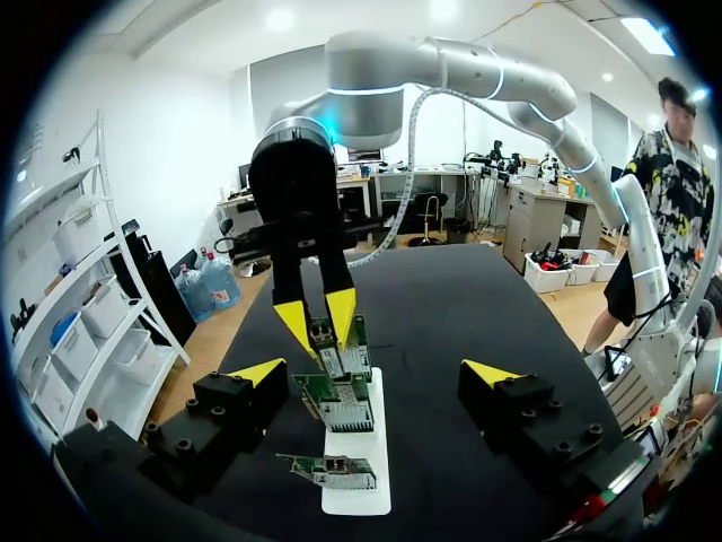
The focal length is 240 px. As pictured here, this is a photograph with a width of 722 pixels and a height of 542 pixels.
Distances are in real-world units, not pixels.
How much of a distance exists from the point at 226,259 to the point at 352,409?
2057 mm

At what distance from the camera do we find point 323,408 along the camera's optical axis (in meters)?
0.21

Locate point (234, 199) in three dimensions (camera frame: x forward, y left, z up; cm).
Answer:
(233.2, 160.7, 89.7)

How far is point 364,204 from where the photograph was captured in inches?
92.39

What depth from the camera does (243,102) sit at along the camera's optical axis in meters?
2.21

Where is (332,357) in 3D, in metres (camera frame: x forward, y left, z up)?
(0.191, 0.033, -0.069)

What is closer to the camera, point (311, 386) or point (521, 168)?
point (311, 386)

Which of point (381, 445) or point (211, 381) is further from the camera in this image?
point (381, 445)

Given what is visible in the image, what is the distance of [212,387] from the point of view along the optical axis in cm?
6.0

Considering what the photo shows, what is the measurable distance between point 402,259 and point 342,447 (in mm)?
513

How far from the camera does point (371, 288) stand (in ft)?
1.83

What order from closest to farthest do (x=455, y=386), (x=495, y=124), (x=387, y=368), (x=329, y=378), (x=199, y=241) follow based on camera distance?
(x=329, y=378) < (x=455, y=386) < (x=387, y=368) < (x=199, y=241) < (x=495, y=124)

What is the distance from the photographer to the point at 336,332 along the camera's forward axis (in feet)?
0.64

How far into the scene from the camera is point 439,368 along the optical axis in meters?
0.35

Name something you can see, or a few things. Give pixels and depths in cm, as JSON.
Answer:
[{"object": "optical module", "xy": [324, 335], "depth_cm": 19.3}]

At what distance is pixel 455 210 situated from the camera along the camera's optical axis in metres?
2.70

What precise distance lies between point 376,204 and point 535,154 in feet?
7.68

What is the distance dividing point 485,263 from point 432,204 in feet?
5.49
